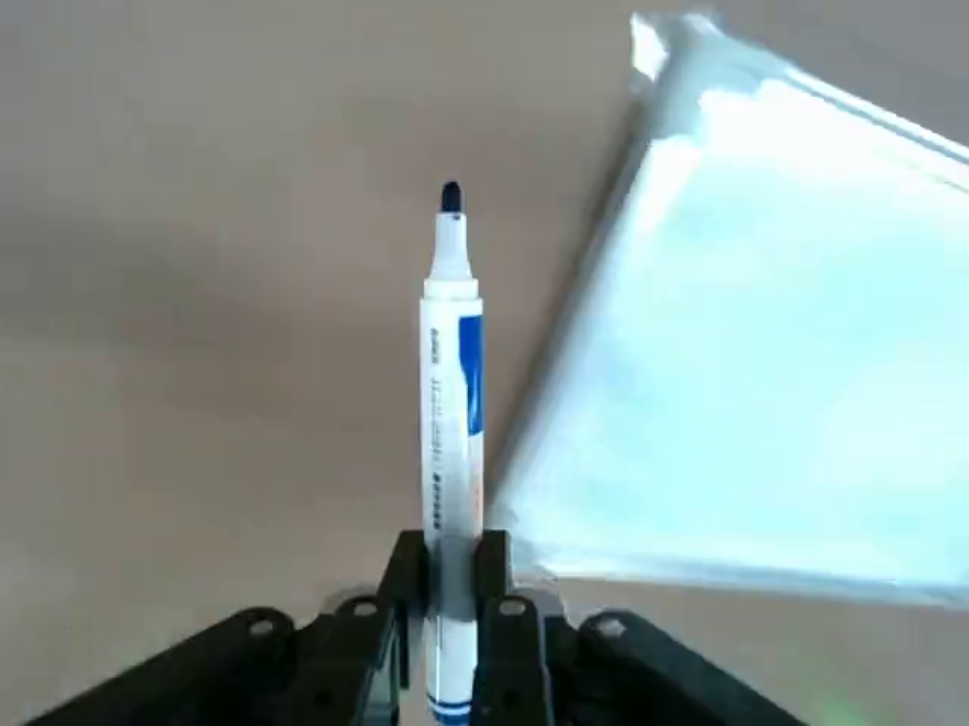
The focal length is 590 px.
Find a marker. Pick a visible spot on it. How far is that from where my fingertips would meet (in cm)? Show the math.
Where the fingertips would meet: pixel (456, 561), depth ≈ 15.6 cm
Marker: pixel (451, 404), depth ≈ 13.3 cm
Forward = object depth - fingertip depth = 13.3 - 15.6 = -2.3 cm
Right of the fingertips ≈ 0.0 cm
Down from the fingertips ≈ -4.3 cm
Total distance = √(forward² + right² + down²) = √((-2.3)² + 0.0² + (-4.3)²) = 4.9 cm
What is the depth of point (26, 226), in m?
0.230
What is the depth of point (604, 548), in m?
0.377
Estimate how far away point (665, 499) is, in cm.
36.6
